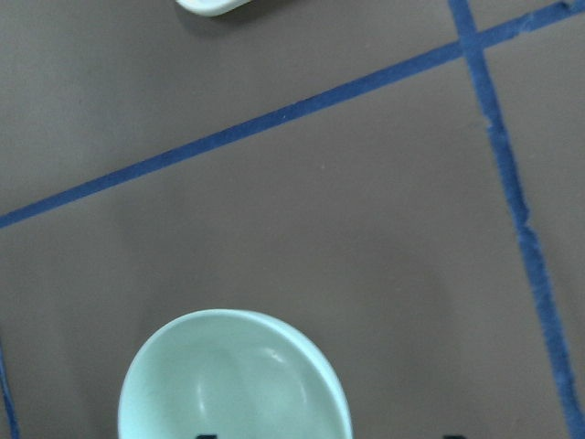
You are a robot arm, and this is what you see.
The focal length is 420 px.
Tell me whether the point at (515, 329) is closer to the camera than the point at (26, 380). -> yes
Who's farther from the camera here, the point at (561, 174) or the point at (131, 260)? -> the point at (131, 260)
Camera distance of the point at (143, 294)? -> around 30.5 centimeters
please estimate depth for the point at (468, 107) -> around 23.7 centimeters
